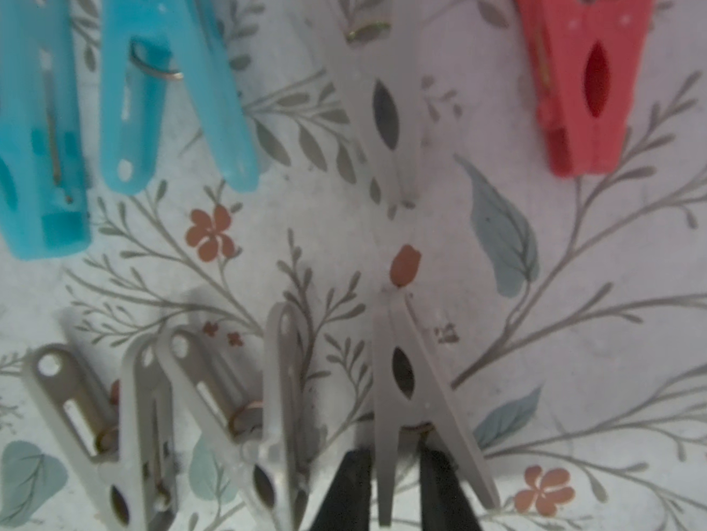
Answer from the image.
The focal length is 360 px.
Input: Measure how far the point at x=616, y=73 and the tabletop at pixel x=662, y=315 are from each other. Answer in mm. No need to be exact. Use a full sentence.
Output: Going straight from the point at x=616, y=73 to the tabletop at pixel x=662, y=315 covers 54mm.
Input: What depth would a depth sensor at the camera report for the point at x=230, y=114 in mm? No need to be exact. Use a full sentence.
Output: In camera coordinates, the point at x=230, y=114 has a depth of 80mm.
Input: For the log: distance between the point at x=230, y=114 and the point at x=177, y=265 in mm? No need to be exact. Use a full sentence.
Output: Measured in 3D, the distance from the point at x=230, y=114 to the point at x=177, y=265 is 39mm.
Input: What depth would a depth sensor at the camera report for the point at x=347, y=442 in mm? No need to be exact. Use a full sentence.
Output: From where the picture was taken, the point at x=347, y=442 is about 100mm away.
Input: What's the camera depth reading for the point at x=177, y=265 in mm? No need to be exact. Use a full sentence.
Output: From the viewpoint of this photo, the point at x=177, y=265 is 97mm away.
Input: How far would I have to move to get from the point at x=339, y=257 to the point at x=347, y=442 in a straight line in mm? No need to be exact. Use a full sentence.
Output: A string stretched from the point at x=339, y=257 to the point at x=347, y=442 would measure 48mm.
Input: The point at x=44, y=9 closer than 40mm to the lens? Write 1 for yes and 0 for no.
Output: 0
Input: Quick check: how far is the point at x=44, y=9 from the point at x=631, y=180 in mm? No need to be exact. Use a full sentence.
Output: As the crow flies, the point at x=44, y=9 to the point at x=631, y=180 is 132mm.
